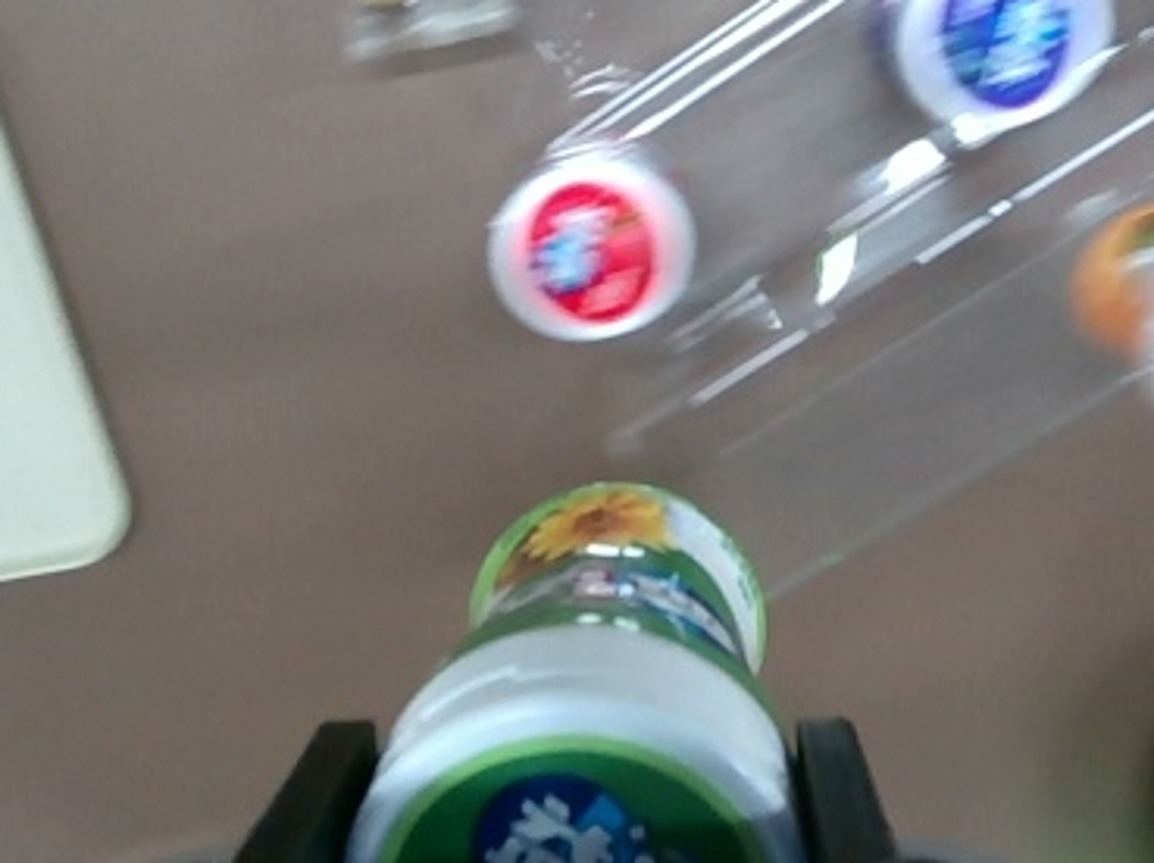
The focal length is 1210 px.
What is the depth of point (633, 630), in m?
0.14
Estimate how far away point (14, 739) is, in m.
0.60
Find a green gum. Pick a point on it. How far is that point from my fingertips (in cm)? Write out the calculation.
Where the fingertips would meet: pixel (595, 766), depth ≈ 15.5 cm
Green gum: pixel (577, 852), depth ≈ 12.8 cm
Ahead = object depth - fingertip depth = 12.8 - 15.5 = -2.7 cm
Right of the fingertips ≈ 0.0 cm
Down from the fingertips ≈ 0.0 cm
Distance = √(ahead² + right² + down²) = √((-2.7)² + 0.0² + 0.0²) = 2.7 cm
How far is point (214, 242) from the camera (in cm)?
53.4
